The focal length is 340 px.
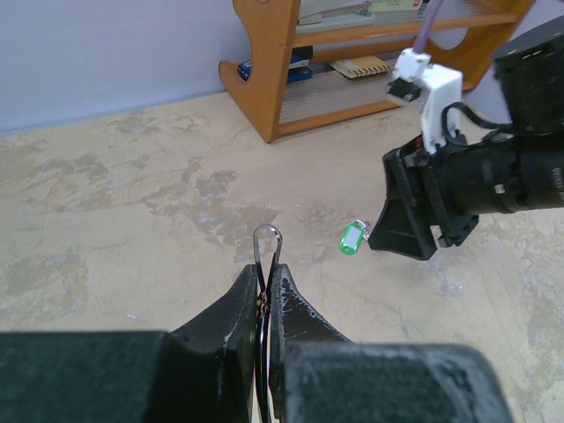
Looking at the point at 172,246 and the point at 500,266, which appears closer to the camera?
the point at 172,246

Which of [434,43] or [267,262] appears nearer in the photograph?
[267,262]

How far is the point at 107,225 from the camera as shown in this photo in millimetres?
400

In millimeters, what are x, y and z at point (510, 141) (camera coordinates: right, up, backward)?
(161, 52, -243)

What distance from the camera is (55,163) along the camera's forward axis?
1.464ft

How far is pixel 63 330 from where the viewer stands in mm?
324

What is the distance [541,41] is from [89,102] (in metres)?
0.564

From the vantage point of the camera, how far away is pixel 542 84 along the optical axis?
20.0cm

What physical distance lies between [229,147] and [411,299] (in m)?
0.322

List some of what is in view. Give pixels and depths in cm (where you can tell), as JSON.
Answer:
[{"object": "ring", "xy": [267, 228]}, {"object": "tabletop", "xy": [132, 229], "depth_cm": 40.1}]

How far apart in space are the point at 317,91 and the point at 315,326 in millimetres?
606

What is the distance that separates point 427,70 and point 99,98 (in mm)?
483

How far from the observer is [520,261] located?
448 millimetres

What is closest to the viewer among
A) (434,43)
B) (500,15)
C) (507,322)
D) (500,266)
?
(507,322)

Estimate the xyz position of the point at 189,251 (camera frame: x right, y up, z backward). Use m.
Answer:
(-0.111, -0.043, -0.393)

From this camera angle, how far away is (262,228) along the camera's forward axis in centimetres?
42.6

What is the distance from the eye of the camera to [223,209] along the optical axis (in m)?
0.437

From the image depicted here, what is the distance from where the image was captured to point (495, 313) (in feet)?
1.297
